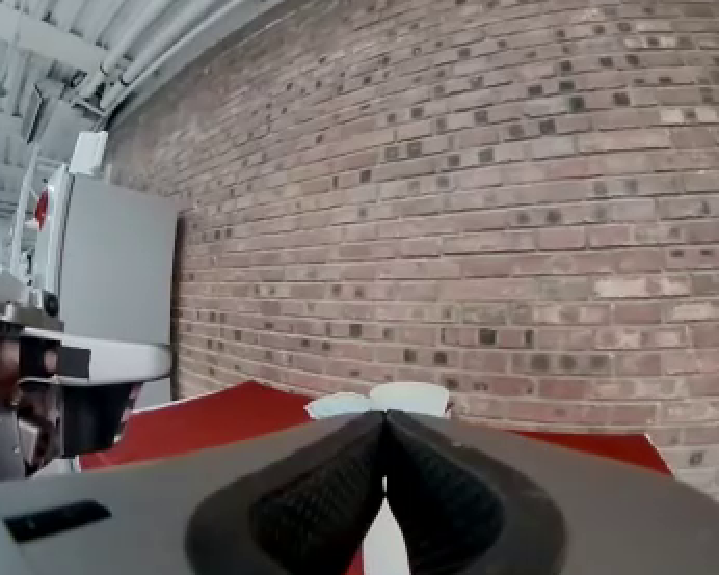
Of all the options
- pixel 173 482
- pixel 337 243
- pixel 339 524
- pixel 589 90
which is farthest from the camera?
pixel 337 243

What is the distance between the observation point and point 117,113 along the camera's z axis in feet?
7.376

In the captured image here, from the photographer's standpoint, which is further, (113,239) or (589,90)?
(113,239)

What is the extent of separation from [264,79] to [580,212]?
1.332 m

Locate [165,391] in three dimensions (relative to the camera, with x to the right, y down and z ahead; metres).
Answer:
(-0.897, 0.486, 1.320)

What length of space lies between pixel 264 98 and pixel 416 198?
86.8 centimetres

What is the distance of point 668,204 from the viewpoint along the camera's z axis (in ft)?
1.663

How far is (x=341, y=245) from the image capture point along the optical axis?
95.4cm

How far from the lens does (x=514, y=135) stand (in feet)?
2.273

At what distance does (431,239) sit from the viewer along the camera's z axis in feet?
2.652

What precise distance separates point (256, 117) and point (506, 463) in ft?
4.757

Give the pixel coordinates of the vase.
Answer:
[389,553]

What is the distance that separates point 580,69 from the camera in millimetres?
591

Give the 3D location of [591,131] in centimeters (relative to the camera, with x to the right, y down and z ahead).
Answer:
(56.1, -37.4, 59.3)

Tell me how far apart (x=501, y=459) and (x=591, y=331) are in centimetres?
72.8

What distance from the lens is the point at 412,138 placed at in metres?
0.840

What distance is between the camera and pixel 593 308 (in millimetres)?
603
